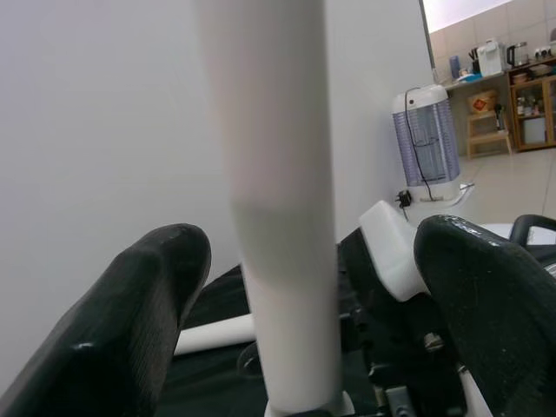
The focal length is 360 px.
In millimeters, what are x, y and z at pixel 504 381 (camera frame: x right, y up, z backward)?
(43, -33, -67)

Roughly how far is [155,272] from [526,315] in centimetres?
6.9

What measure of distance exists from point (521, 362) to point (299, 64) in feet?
0.26

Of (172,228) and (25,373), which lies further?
(172,228)

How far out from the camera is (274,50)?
0.09m

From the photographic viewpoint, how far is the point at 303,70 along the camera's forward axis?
8.8 cm

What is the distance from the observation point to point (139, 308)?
62 mm

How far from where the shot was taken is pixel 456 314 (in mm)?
83

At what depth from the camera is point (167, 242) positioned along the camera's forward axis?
8.2 centimetres

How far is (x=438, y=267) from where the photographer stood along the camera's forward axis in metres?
0.09

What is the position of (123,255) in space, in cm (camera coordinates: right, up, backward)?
(-3.3, -0.9, -7.2)

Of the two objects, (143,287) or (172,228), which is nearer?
(143,287)

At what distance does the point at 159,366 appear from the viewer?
69 mm

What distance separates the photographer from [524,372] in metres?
0.06

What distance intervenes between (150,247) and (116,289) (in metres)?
0.02
